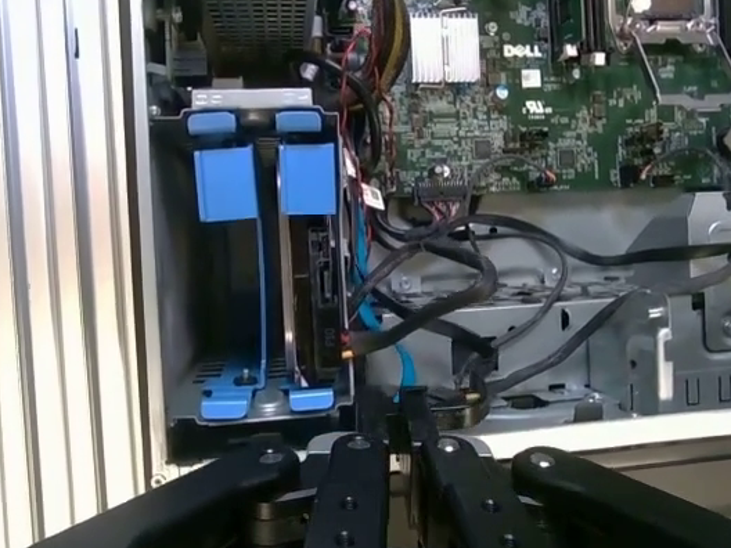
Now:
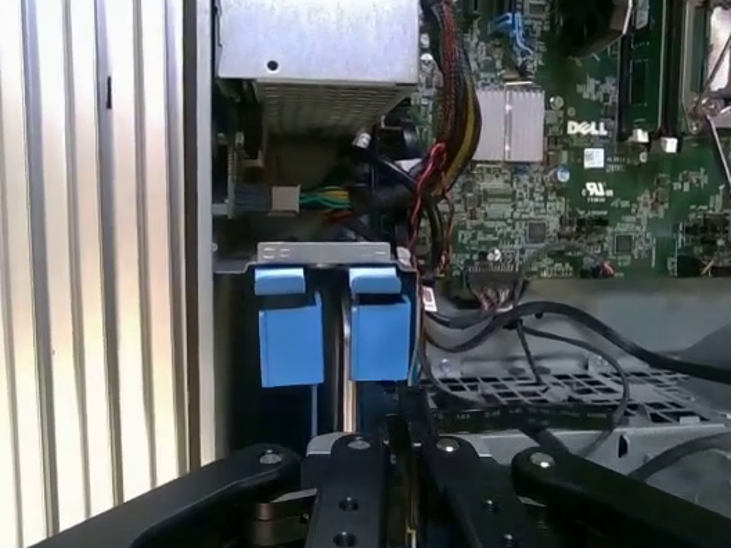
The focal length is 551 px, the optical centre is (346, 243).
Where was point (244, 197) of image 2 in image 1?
[182, 64]
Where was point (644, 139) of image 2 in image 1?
[573, 52]
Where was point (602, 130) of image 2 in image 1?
[537, 52]
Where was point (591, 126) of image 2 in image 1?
[526, 49]
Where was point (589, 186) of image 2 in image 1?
[528, 104]
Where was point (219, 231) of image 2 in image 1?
[159, 89]
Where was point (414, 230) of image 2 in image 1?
[357, 133]
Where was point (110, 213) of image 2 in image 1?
[80, 151]
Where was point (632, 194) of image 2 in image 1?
[570, 110]
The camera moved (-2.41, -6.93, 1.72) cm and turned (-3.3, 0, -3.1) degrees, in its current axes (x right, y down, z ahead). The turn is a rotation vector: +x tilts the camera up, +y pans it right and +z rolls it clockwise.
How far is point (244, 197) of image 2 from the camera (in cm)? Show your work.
Match in image 1: (182, 64)
Lens distortion: small
Without the rotation = (182, 64) rotated by (3.3, 0, 3.1) degrees = (190, 19)
Disparity in y = 19 - 197 = -178 px
Pixels from centre = 19 - 243 = -224 px
Depth = (focal length * move down - pixels from centre * move ahead) / disparity = (551 * (-6.93) - (-224) * 1.72) / (-178) = (-3818.43 - (-385.28)) / (-178) = -3433.15 / (-178) = 19.3 cm
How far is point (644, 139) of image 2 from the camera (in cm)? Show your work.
Match in image 1: (573, 52)
Lens distortion: small
Without the rotation = (573, 52) rotated by (3.3, 0, 3.1) degrees = (589, 29)
Disparity in y = 29 - 139 = -110 px
Pixels from centre = 29 - 243 = -214 px
Depth = (focal length * move down - pixels from centre * move ahead) / disparity = (551 * (-6.93) - (-214) * 1.72) / (-110) = (-3818.43 - (-368.08)) / (-110) = -3450.35 / (-110) = 31.4 cm
